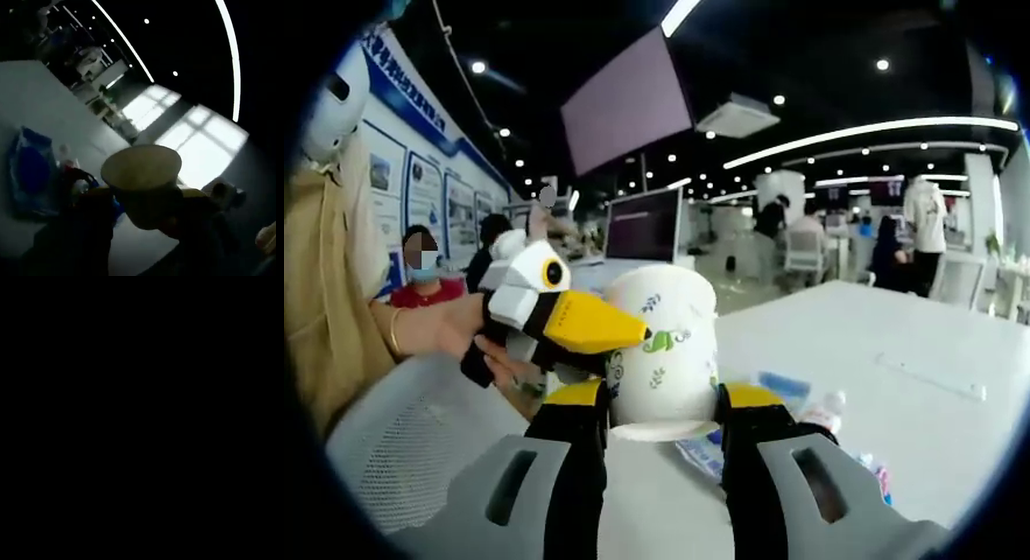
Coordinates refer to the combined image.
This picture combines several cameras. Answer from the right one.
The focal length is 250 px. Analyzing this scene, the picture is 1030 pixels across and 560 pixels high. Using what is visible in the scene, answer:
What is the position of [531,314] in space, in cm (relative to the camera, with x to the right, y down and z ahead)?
(-6.9, 2.1, 11.7)

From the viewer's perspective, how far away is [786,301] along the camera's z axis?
0.76 m

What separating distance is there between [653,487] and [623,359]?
0.687ft

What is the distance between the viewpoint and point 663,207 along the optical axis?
706 millimetres

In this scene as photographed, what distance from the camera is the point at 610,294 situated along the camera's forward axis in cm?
13.6

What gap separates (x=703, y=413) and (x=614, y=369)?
44 millimetres

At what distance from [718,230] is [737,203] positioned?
0.71m

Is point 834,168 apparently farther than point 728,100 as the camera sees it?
Yes

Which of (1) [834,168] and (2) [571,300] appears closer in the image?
(2) [571,300]

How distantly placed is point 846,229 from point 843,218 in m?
0.15

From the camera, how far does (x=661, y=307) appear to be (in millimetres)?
117

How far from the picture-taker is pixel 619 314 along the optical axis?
0.360 feet

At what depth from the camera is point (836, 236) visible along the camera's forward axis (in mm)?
2770

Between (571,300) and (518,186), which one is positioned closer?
(571,300)

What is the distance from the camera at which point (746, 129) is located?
119.08 inches

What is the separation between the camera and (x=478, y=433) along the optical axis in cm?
23.8

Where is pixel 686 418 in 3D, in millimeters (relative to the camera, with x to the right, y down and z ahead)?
(10, 58, 88)

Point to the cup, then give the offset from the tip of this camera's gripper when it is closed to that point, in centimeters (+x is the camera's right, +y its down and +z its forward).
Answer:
[663,350], offset (-1.1, -2.3, -2.4)
